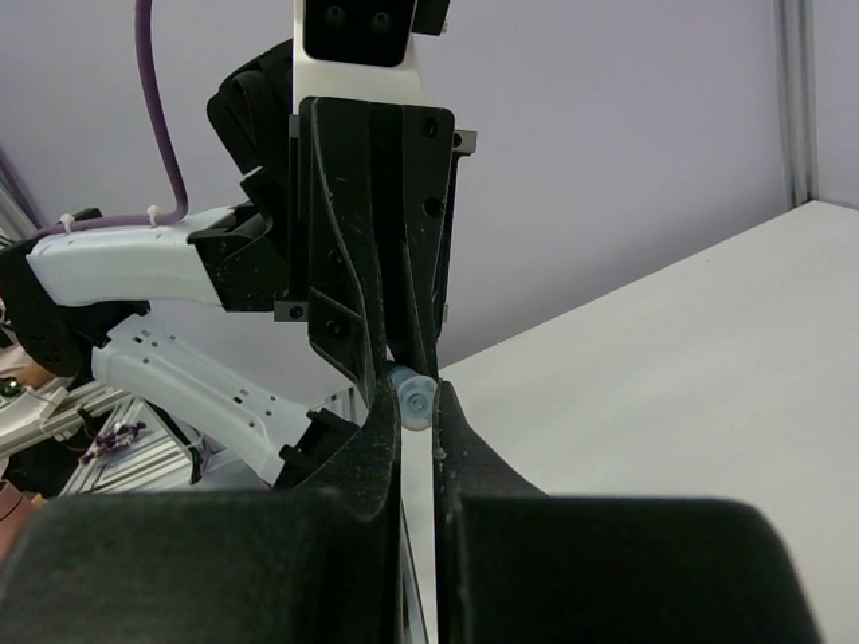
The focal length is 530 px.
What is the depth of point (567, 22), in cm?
66.3
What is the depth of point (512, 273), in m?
0.791
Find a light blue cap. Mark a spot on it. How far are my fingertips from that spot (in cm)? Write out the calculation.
Where the fingertips would meet: at (420, 396), depth ≈ 14.9 cm
Light blue cap: at (414, 403), depth ≈ 15.3 cm
Ahead = object depth - fingertip depth = 15.3 - 14.9 = 0.4 cm
Right of the fingertips ≈ -0.2 cm
Down from the fingertips ≈ 0.3 cm
Straight-line distance = √(ahead² + right² + down²) = √(0.4² + (-0.2)² + 0.3²) = 0.5 cm
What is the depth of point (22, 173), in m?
0.632
